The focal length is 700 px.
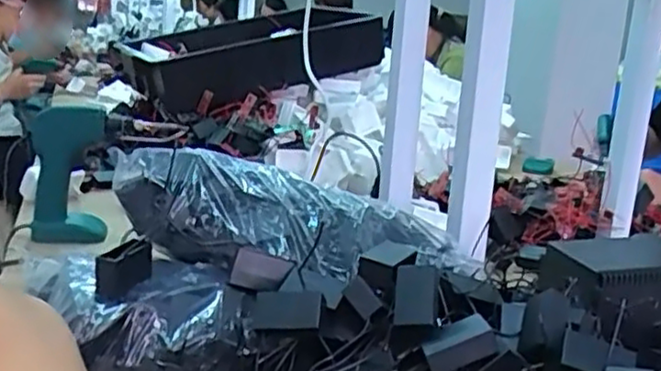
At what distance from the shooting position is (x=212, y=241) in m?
0.574

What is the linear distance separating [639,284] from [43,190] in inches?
29.32

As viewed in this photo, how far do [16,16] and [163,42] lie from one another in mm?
1153

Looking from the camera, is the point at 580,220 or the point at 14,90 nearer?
the point at 580,220

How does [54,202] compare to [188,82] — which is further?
[188,82]

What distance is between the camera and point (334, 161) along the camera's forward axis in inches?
47.69

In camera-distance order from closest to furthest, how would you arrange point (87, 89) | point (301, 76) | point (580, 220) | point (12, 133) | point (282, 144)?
point (580, 220) → point (282, 144) → point (301, 76) → point (12, 133) → point (87, 89)

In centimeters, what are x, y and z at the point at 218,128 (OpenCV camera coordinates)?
(-19.8, -10.1, 124.0)

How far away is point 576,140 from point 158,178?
2.207 feet

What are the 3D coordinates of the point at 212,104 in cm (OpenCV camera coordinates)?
(-21.7, -15.0, 129.4)

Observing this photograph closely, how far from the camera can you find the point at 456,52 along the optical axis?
2.508m

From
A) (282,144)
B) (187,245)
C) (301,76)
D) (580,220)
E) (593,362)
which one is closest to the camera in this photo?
(593,362)

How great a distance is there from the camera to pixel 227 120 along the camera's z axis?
1.231m

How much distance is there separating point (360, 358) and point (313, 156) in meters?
0.767

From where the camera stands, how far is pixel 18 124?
2192 mm

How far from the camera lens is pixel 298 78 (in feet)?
4.462

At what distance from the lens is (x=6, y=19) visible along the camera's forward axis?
220.7 centimetres

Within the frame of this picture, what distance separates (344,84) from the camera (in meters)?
1.396

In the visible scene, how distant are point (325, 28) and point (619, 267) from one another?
3.221 ft

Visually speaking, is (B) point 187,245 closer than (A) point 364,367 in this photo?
No

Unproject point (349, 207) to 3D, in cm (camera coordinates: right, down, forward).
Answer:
(1.7, 2.0, 62.3)

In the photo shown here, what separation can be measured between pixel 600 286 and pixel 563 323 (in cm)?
22.6

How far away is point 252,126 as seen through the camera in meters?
1.228
